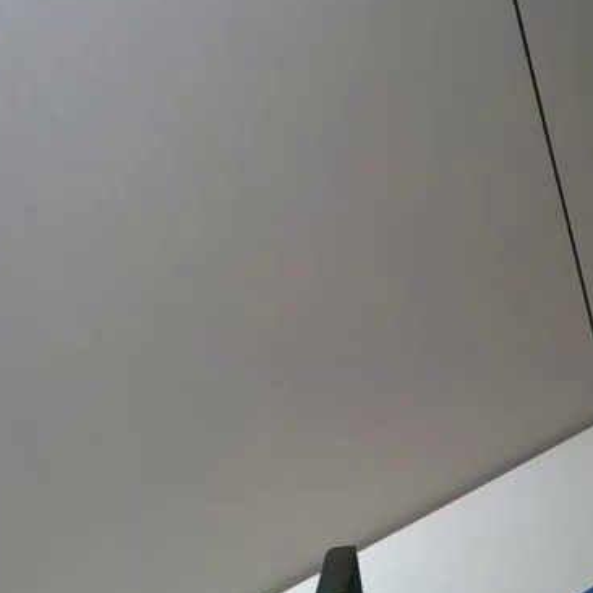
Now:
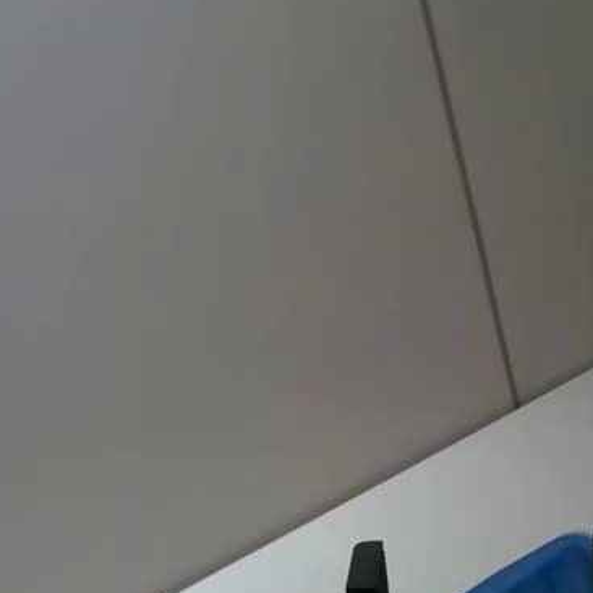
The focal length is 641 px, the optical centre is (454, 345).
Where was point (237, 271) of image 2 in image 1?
[348, 290]
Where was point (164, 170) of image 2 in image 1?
[283, 202]
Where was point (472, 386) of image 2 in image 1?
[568, 392]
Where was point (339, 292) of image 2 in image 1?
[440, 306]
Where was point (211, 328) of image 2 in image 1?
[325, 343]
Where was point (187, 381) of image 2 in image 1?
[305, 392]
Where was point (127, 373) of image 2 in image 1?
[254, 385]
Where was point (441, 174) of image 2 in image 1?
[537, 188]
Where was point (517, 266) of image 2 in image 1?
out of view
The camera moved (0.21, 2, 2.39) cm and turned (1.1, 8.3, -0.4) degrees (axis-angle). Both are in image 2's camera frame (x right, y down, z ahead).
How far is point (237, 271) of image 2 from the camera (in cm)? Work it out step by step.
Same point in image 1: (348, 290)
Lens distortion: small
With the camera's turn undone = (348, 290) rotated by (-1.1, -8.3, 0.4) degrees = (250, 300)
Disparity in y = 300 - 271 = 29 px
Pixels from centre = 300 - 345 = -45 px
Depth = (focal length * move down - pixels from centre * move ahead) / disparity = (641 * 2 - (-45) * 2.39) / 29 = (1282 - (-107.55)) / 29 = 1389.55 / 29 = 47.9 cm
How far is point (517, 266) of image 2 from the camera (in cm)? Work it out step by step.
Same point in image 1: out of view, so can't triangulate
Depth ~ 62.6 cm
